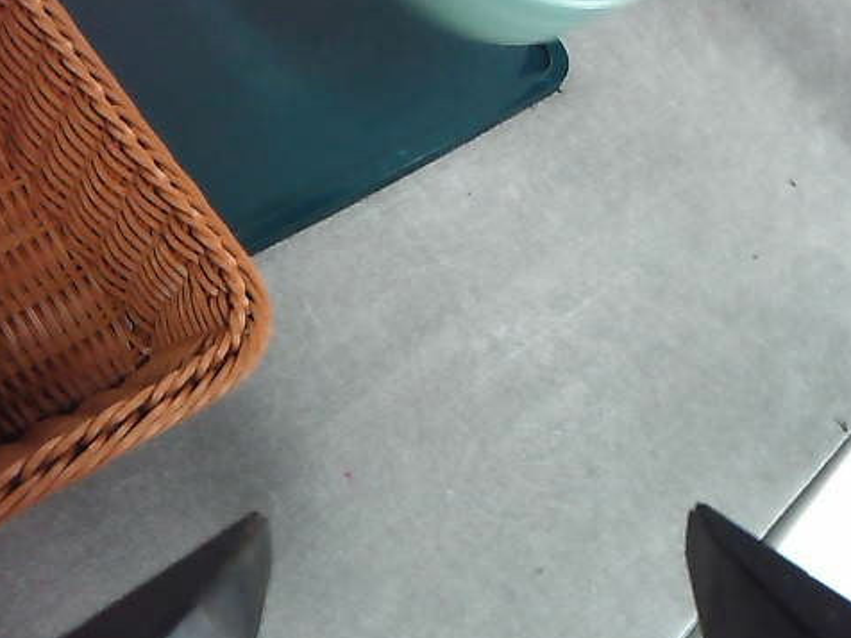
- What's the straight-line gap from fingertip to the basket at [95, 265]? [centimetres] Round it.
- 25 centimetres.
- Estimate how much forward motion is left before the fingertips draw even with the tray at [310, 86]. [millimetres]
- 316 millimetres.
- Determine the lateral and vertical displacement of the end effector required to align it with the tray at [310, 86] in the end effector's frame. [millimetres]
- Left 86 millimetres; up 46 millimetres.
